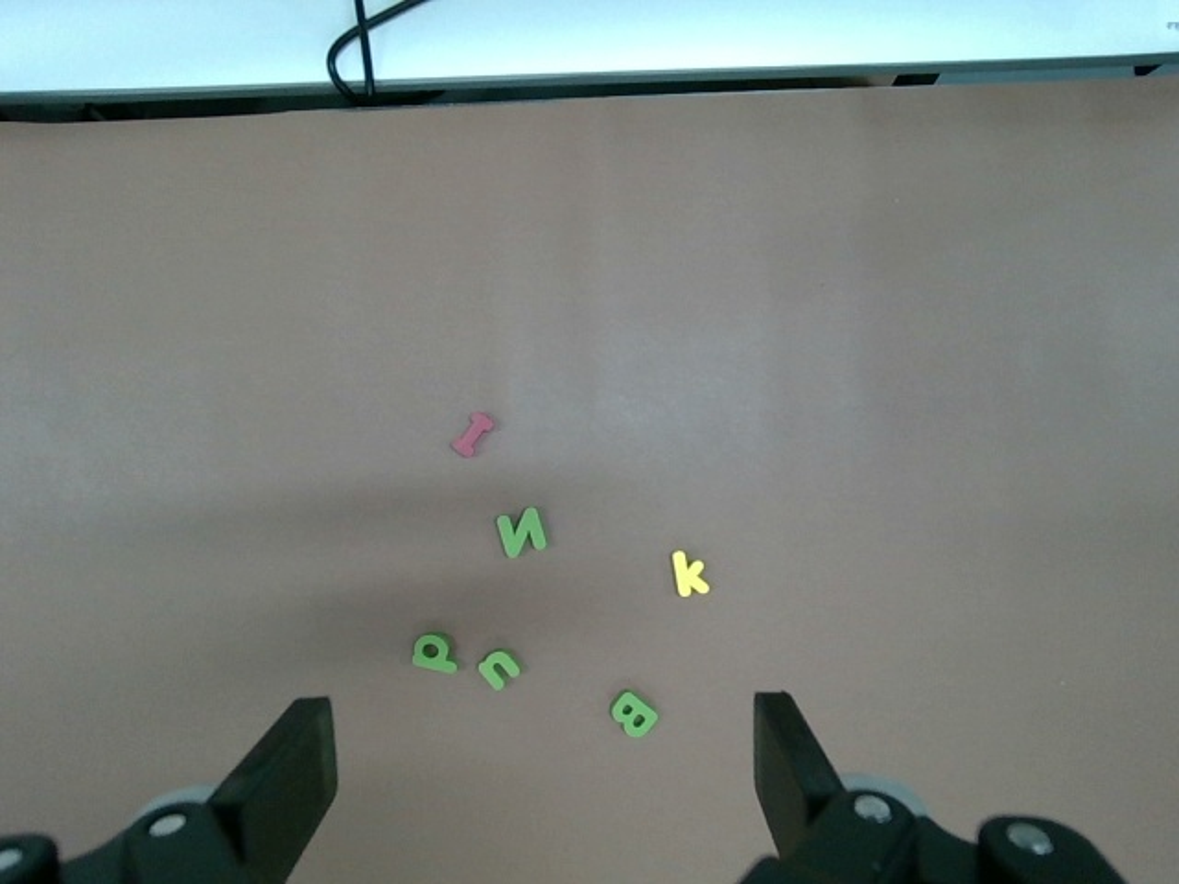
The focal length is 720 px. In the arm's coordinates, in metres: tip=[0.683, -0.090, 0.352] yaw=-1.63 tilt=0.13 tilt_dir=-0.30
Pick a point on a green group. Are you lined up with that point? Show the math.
Green group: pixel (525, 535)
Going straight down, the gripper lands at: (559, 534)
Offset right in the picture ≈ -0.024 m
Offset up in the picture ≈ 0.001 m
Picture right, in the arm's axes = (cos(yaw), sin(yaw)) = (cos(-1.63), sin(-1.63)) = (-0.059, -0.998)
Picture up, in the arm's axes = (-sin(yaw), cos(yaw)) = (0.998, -0.059)
Move = offset right × picture right + offset up × picture up = -0.024 × (-0.059, -0.998) + 0.001 × (0.998, -0.059) = (0.002, 0.024) m
Goal = tip + move = (0.683, -0.090) + (0.002, 0.024) = (0.685, -0.066) m
Length of the move = √(0.002² + 0.024²) = 0.024 m
Lined up (within 0.02 m)? 0.024 ≥ 0.02, so no
